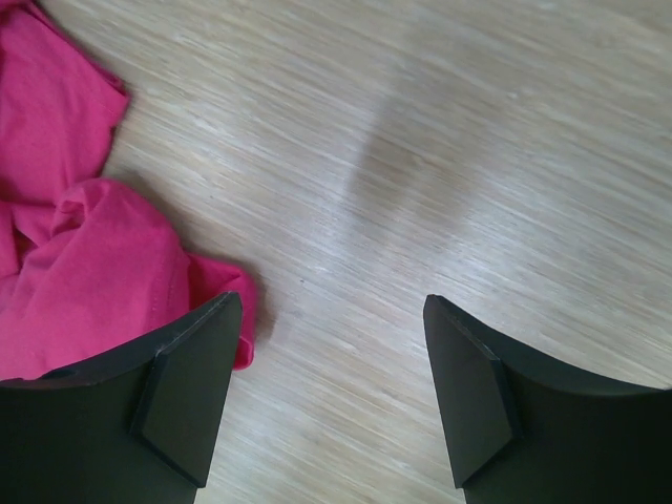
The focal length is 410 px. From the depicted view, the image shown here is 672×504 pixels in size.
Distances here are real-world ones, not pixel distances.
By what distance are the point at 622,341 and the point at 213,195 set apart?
0.261 m

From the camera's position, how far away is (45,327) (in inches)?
9.49

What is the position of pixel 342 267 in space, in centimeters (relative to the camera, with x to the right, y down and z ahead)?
(0.3, 1.0, 26.0)

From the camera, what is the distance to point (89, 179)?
0.273m

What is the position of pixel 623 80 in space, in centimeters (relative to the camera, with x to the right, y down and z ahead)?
(13.9, -8.3, 19.8)

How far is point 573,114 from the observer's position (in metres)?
0.207

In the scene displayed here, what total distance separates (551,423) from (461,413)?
0.047m

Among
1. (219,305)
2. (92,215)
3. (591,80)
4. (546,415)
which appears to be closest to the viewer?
(546,415)

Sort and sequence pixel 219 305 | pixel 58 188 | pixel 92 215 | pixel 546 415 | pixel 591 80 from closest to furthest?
pixel 546 415 → pixel 219 305 → pixel 591 80 → pixel 92 215 → pixel 58 188

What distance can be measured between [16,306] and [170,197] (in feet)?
0.370

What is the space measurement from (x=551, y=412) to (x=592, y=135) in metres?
0.194

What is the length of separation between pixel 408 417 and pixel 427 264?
0.113 meters

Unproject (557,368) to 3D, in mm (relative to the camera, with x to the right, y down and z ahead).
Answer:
(44, 23, 81)

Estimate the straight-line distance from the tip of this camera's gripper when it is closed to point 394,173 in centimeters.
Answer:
11.2

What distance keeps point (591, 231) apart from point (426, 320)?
13.3cm

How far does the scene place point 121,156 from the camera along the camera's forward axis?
0.272 metres

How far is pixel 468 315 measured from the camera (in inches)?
4.71

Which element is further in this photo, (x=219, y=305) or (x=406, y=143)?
(x=406, y=143)

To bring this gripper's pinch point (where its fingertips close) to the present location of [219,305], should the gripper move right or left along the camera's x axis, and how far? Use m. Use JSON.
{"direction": "left", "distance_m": 0.034}

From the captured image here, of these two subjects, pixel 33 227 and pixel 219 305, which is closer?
pixel 219 305

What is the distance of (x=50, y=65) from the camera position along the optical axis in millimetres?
248

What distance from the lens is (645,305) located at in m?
0.226

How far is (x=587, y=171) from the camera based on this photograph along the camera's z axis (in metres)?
0.213

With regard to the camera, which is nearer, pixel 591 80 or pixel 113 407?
pixel 113 407

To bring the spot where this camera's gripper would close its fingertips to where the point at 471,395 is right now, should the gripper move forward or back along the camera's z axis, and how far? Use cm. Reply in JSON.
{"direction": "back", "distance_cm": 5.1}

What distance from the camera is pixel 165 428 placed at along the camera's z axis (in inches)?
3.41

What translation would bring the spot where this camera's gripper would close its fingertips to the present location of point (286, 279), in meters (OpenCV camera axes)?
(-0.031, 0.001, 0.122)
